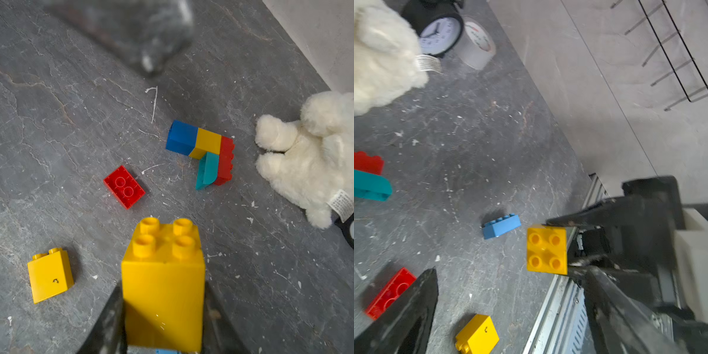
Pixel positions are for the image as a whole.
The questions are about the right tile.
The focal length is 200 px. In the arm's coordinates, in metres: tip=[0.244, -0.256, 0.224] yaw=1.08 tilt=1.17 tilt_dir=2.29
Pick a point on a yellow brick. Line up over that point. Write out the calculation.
Yellow brick: at (546, 248)
Where the gripper would land: (395, 295)
Gap right in the picture ≈ 0.053 m
Gap up in the picture ≈ 0.025 m
Picture right, in the arm's axes = (cos(yaw), sin(yaw)) = (cos(1.08), sin(1.08)) = (0.471, 0.882)
Picture up, in the arm's axes = (-sin(yaw), cos(yaw)) = (-0.882, 0.471)
Move = gap right * picture right + gap up * picture up = 0.053 * (0.471, 0.882) + 0.025 * (-0.882, 0.471) = (0.003, 0.059) m
New position = tip + move = (0.244, -0.256) + (0.003, 0.059) = (0.247, -0.197) m
Distance to move = sqrt(0.003^2 + 0.059^2) = 0.059 m
Lined up to begin with (within 0.02 m)? 0.059 >= 0.02, so no
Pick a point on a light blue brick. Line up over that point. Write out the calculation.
Light blue brick: at (501, 225)
Where the gripper would land: (395, 295)
Gap right in the picture ≈ 0.128 m
Gap up in the picture ≈ 0.096 m
Picture right, in the arm's axes = (cos(yaw), sin(yaw)) = (cos(1.08), sin(1.08)) = (0.471, 0.882)
Picture up, in the arm's axes = (-sin(yaw), cos(yaw)) = (-0.882, 0.471)
Move = gap right * picture right + gap up * picture up = 0.128 * (0.471, 0.882) + 0.096 * (-0.882, 0.471) = (-0.024, 0.158) m
New position = tip + move = (0.244, -0.256) + (-0.024, 0.158) = (0.220, -0.098) m
Distance to move = sqrt((-0.024)^2 + 0.158^2) = 0.160 m
Lined up to begin with (within 0.02 m)? 0.160 >= 0.02, so no
